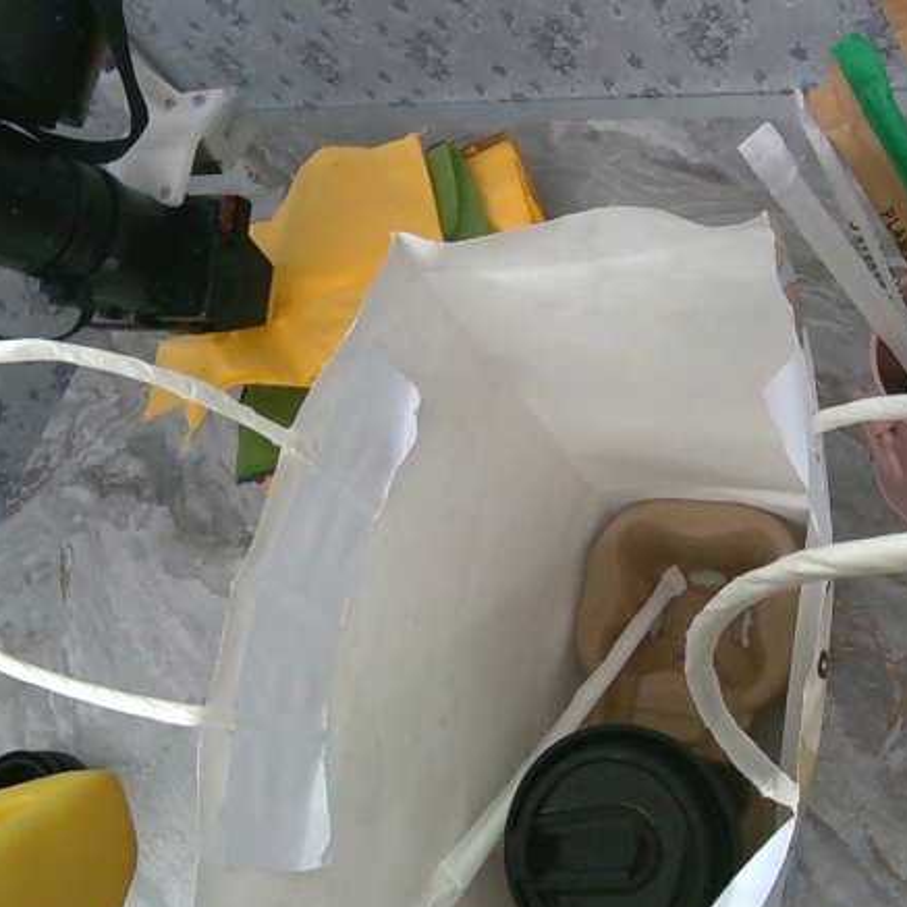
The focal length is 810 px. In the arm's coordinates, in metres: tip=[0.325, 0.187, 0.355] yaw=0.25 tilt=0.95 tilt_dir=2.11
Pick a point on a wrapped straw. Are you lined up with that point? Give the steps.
Wrapped straw: at (582, 702)
Spot straight below the gripper: (806, 864)
Gap right in the image: about -0.081 m
Gap up in the image: about 0.070 m
Image right, in the arm's axes = (cos(yaw), sin(yaw)) = (cos(0.25), sin(0.25)) = (0.969, 0.247)
Image up, in the arm's axes = (-sin(yaw), cos(yaw)) = (-0.247, 0.969)
Move = gap right * image right + gap up * image up = -0.081 * (0.969, 0.247) + 0.070 * (-0.247, 0.969) = (-0.096, 0.048) m
Goal = tip + move = (0.325, 0.187) + (-0.096, 0.048) = (0.229, 0.235) m
Distance to move = sqrt((-0.096)^2 + 0.048^2) = 0.107 m
Lined up (within 0.02 m)? 0.107 >= 0.02, so no
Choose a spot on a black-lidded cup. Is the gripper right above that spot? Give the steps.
Black-lidded cup: at (621, 849)
Spot straight below the gripper: (806, 864)
Gap right in the image: about -0.051 m
Gap up in the image: about 0.005 m
Image right, in the arm's axes = (cos(yaw), sin(yaw)) = (cos(0.25), sin(0.25)) = (0.969, 0.247)
Image up, in the arm's axes = (-sin(yaw), cos(yaw)) = (-0.247, 0.969)
Move = gap right * image right + gap up * image up = -0.051 * (0.969, 0.247) + 0.005 * (-0.247, 0.969) = (-0.051, -0.008) m
Goal = tip + move = (0.325, 0.187) + (-0.051, -0.008) = (0.274, 0.179) m
Distance to move = sqrt((-0.051)^2 + (-0.008)^2) = 0.052 m
Lined up (within 0.02 m)? 0.052 >= 0.02, so no
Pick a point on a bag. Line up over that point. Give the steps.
Bag: at (478, 542)
Spot straight below the gripper: (806, 864)
Gap right in the image: about -0.094 m
Gap up in the image: about 0.119 m
Image right, in the arm's axes = (cos(yaw), sin(yaw)) = (cos(0.25), sin(0.25)) = (0.969, 0.247)
Image up, in the arm's axes = (-sin(yaw), cos(yaw)) = (-0.247, 0.969)
Move = gap right * image right + gap up * image up = -0.094 * (0.969, 0.247) + 0.119 * (-0.247, 0.969) = (-0.120, 0.092) m
Goal = tip + move = (0.325, 0.187) + (-0.120, 0.092) = (0.205, 0.279) m
Distance to move = sqrt((-0.120)^2 + 0.092^2) = 0.151 m
Lined up already (within 0.02 m)? 0.151 >= 0.02, so no
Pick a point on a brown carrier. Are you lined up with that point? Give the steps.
Brown carrier: at (690, 592)
Spot straight below the gripper: (806, 864)
Gap right in the image: about -0.038 m
Gap up in the image: about 0.136 m
Image right, in the arm's axes = (cos(yaw), sin(yaw)) = (cos(0.25), sin(0.25)) = (0.969, 0.247)
Image up, in the arm's axes = (-sin(yaw), cos(yaw)) = (-0.247, 0.969)
Move = gap right * image right + gap up * image up = -0.038 * (0.969, 0.247) + 0.136 * (-0.247, 0.969) = (-0.070, 0.122) m
Goal = tip + move = (0.325, 0.187) + (-0.070, 0.122) = (0.255, 0.309) m
Distance to move = sqrt((-0.070)^2 + 0.122^2) = 0.141 m
Lined up (within 0.02 m)? 0.141 >= 0.02, so no
